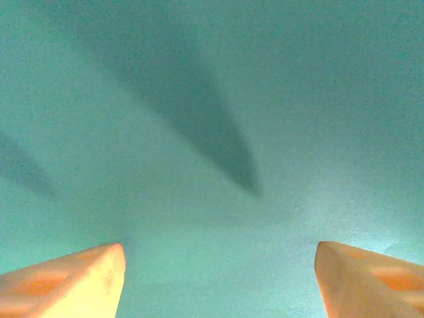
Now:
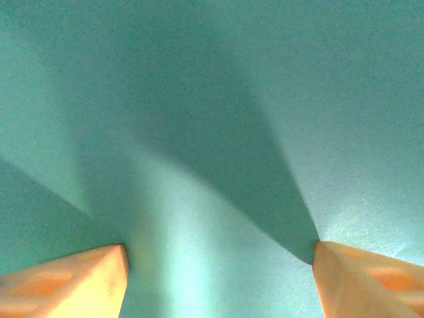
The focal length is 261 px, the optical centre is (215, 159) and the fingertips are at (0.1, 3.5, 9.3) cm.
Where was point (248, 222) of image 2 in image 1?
[248, 219]
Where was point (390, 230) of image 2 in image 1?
[377, 229]
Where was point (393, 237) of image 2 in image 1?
[381, 235]
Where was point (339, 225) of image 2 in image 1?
[331, 224]
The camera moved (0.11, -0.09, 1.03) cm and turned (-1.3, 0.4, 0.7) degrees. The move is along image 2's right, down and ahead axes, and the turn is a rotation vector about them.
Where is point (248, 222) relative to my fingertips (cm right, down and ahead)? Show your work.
Same point in image 1: (248, 219)
Lens distortion: small
Without the rotation = (248, 219) rotated by (1.3, -0.4, -0.7) degrees = (247, 212)
Disparity in y = 212 - 222 = -10 px
Pixels from centre = 212 - 159 = 53 px
Depth = (focal length · move down - pixels from centre · move ahead) / disparity = (261 · (-0.09) - 53 · 1.03) / (-10) = (-23.49 - 54.59) / (-10) = -78.08 / (-10) = 7.8 cm
Right of the camera = (x - centre x) · depth / focal length = (248 - 215) · 7.8 / 261 = 1.0 cm
Down from the camera = (y - centre y) · depth / focal length = (222 - 159) · 7.8 / 261 = 1.9 cm
From the fingertips = (right, down, depth) - fingertips = (1.0, 1.9, 7.8) - (0.1, 3.5, 9.3) = (0.9, -1.6, -1.5) cm
Is that point where the fingertips would close? no
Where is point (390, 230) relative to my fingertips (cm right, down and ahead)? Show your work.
Same point in image 1: (377, 229)
Lens distortion: small
Without the rotation = (377, 229) rotated by (1.3, -0.4, -0.7) degrees = (374, 220)
Disparity in x = 374 - 390 = -16 px
Pixels from centre = 374 - 215 = 159 px
Depth = (focal length · move right - pixels from centre · move ahead) / disparity = (261 · 0.11 - 159 · 1.03) / (-16) = (28.71 - 163.77) / (-16) = -135.06 / (-16) = 8.4 cm
Right of the camera = (x - centre x) · depth / focal length = (390 - 215) · 8.4 / 261 = 5.6 cm
Down from the camera = (y - centre y) · depth / focal length = (230 - 159) · 8.4 / 261 = 2.3 cm
From the fingertips = (right, down, depth) - fingertips = (5.6, 2.3, 8.4) - (0.1, 3.5, 9.3) = (5.5, -1.2, -0.9) cm
Is that point where the fingertips would close? no
